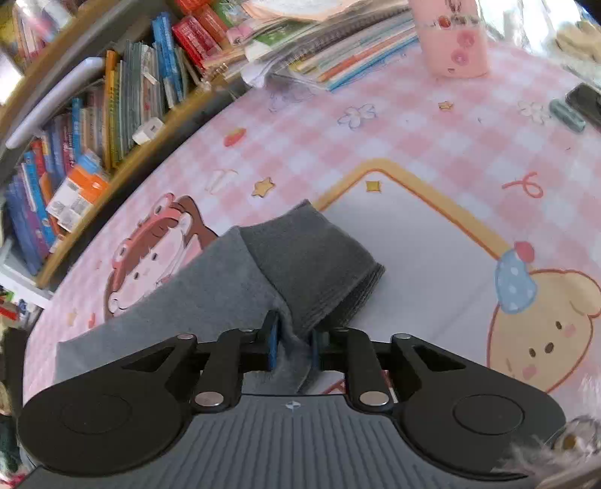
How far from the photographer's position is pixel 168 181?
392 millimetres

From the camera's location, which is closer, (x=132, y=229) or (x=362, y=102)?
(x=362, y=102)

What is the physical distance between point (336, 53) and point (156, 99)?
1.162 ft

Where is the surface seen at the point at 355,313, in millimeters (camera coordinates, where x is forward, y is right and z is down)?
(160, 38, 37)

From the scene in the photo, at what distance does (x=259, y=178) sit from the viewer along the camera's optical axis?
0.928ft

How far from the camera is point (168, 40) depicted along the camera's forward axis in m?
0.373

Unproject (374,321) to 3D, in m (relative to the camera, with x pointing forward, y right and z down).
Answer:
(0.161, 0.051, 0.043)

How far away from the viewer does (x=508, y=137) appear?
17.0cm

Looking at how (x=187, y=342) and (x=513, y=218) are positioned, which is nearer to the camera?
(x=187, y=342)

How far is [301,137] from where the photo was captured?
0.286 metres

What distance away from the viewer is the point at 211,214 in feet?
0.953

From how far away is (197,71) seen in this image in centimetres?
46.0

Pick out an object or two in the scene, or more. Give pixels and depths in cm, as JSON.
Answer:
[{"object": "ribbed cuff", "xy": [315, 270], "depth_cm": 15.5}]

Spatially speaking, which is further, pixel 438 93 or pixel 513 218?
pixel 438 93

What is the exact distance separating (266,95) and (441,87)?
262 mm

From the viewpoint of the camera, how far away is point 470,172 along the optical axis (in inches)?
6.88

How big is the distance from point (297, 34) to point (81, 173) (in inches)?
17.21

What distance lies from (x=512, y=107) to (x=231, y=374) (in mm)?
305
